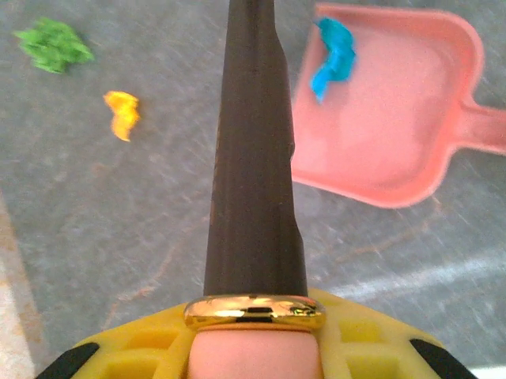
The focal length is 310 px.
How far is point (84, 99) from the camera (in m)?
0.354
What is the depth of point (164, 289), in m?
0.340
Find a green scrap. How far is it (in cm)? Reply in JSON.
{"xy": [54, 45], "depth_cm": 33.2}
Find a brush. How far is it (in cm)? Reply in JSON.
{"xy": [253, 158], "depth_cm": 7.3}
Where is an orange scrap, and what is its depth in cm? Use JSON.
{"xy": [122, 113], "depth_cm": 31.8}
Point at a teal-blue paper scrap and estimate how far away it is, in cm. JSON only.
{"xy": [332, 55], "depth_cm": 24.5}
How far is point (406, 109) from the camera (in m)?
0.244
